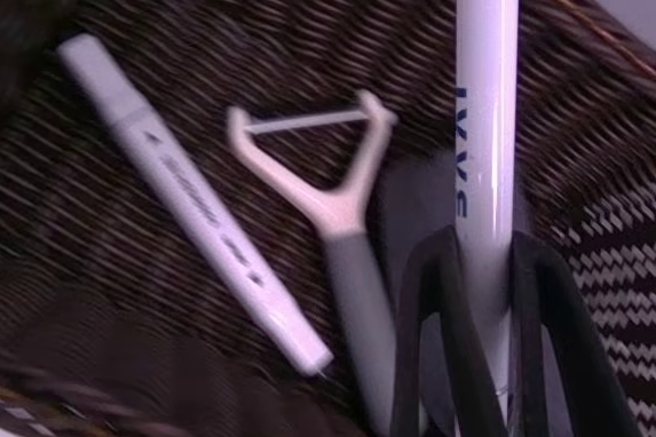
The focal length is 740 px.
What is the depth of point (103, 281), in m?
0.274
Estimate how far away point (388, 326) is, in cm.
30.2
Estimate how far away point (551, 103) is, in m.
0.303
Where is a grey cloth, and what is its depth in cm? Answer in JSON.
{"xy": [412, 191], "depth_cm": 32.0}
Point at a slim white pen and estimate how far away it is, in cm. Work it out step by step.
Position in the image: (137, 128)
Edge pixels: (71, 38), (317, 372)
Apparent span = √((317 − 71)² + (372 − 38)²) = 415 px
Physical span ≈ 15.5 cm
Distance = focal length × physical span / apparent span = 740 × 15.5 / 415 = 27.6 cm
